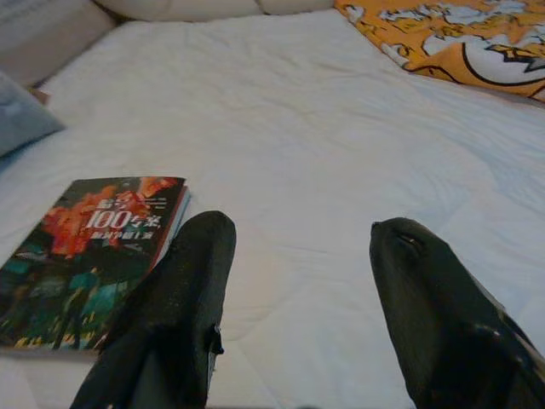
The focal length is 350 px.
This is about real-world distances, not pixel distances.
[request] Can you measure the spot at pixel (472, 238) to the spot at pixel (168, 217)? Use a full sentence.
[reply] The spot at pixel (472, 238) and the spot at pixel (168, 217) sit about 31 cm from each other.
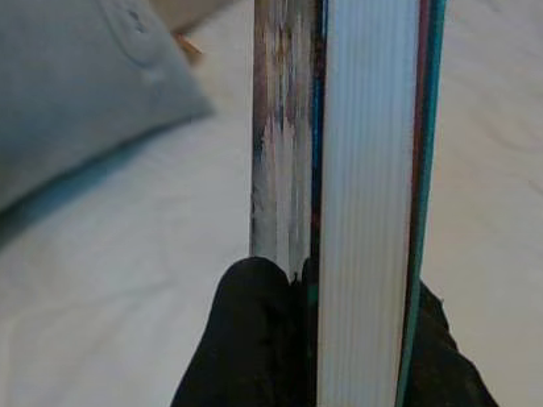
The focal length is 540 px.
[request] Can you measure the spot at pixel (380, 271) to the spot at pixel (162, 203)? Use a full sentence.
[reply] The spot at pixel (380, 271) and the spot at pixel (162, 203) sit about 35 cm from each other.
